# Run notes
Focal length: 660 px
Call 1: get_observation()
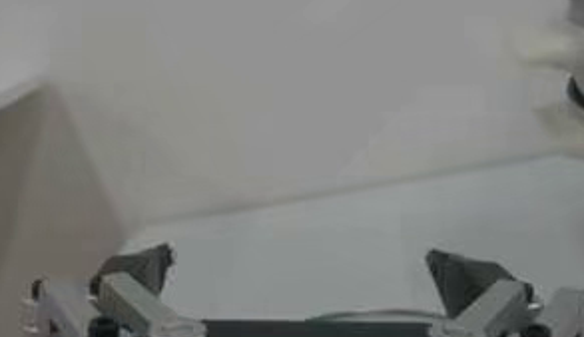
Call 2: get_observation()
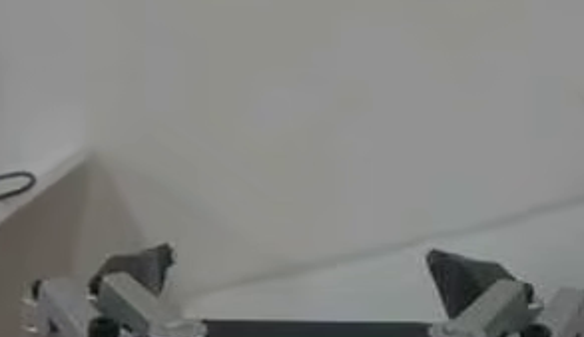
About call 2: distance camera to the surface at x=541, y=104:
67.0 cm
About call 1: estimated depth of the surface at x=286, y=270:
61.4 cm
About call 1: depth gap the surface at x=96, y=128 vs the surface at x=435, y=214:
11.2 cm
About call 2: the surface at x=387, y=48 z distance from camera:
67.3 cm
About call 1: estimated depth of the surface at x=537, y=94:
70.3 cm
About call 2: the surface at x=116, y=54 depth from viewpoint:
71.0 cm
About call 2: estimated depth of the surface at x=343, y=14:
66.8 cm
